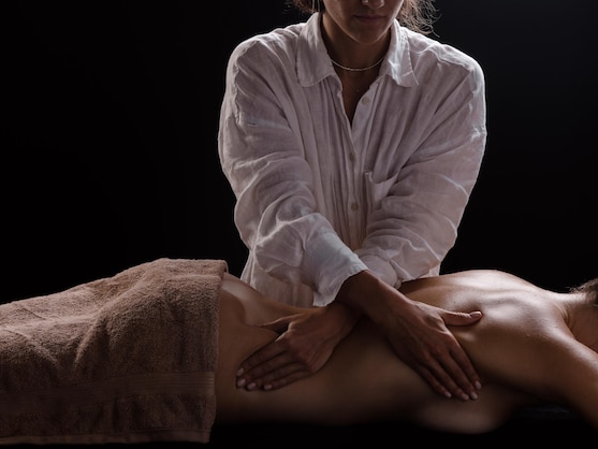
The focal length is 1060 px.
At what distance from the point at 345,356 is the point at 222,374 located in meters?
0.25

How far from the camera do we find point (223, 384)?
2144 millimetres

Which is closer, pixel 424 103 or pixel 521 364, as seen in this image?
pixel 521 364

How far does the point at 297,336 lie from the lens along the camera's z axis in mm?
2166

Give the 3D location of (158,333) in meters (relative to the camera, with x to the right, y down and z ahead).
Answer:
(-0.28, 0.22, 2.11)

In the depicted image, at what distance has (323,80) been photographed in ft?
8.42

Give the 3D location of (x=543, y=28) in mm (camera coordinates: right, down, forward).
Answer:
(806, -645, 3496)

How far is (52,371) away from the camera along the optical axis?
2089 mm

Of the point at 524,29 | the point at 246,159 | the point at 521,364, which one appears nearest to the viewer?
the point at 521,364

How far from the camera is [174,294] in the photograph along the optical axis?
2.16 m

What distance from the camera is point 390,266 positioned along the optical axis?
238 cm

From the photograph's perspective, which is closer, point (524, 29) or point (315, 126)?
point (315, 126)

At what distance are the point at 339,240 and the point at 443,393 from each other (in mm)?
420

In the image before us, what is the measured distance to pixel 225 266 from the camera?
93.0 inches

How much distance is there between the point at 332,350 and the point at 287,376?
11cm

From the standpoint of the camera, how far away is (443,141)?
253 cm

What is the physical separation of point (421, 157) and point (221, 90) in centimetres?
121

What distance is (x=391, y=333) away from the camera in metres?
2.16

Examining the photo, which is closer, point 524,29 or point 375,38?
point 375,38

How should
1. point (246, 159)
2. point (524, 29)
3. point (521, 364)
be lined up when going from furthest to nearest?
1. point (524, 29)
2. point (246, 159)
3. point (521, 364)

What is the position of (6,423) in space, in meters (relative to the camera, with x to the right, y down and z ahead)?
(-0.58, 0.39, 2.09)

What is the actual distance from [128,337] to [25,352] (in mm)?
206

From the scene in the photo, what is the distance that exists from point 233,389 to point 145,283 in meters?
0.30
